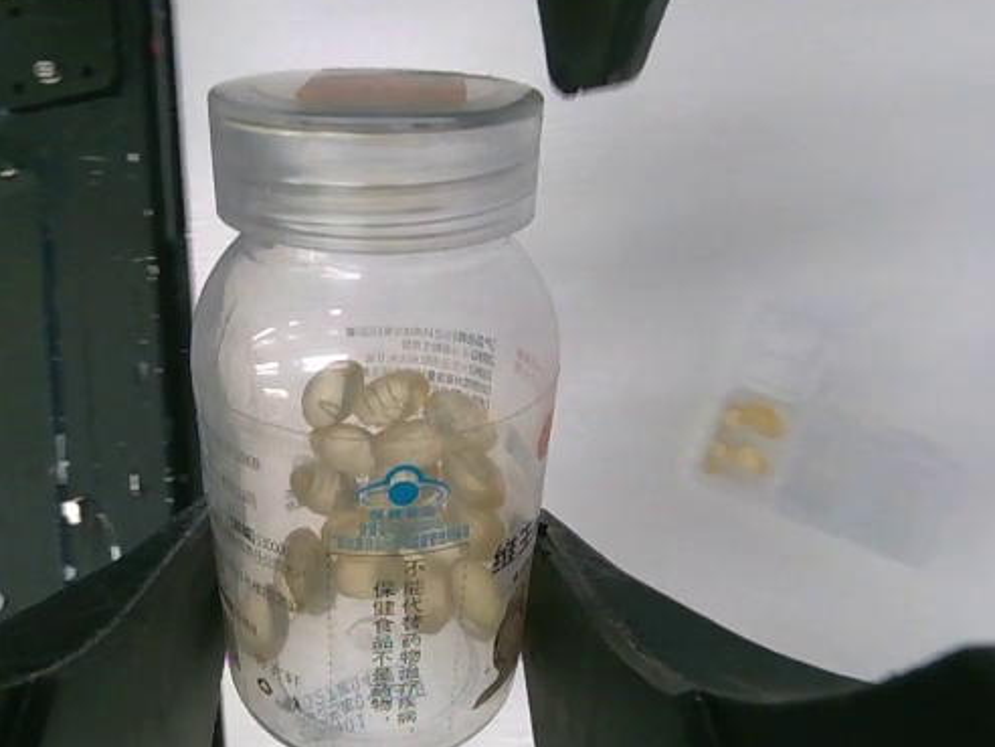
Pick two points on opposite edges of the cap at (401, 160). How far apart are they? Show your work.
Actual span ≈ 3.5 cm
Endpoints: (213, 155), (537, 164)
Span in the image = sqrt((537 - 213)^2 + (164 - 155)^2) = 324 px
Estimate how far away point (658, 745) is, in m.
0.065
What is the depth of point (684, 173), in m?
0.322
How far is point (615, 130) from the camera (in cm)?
32.9
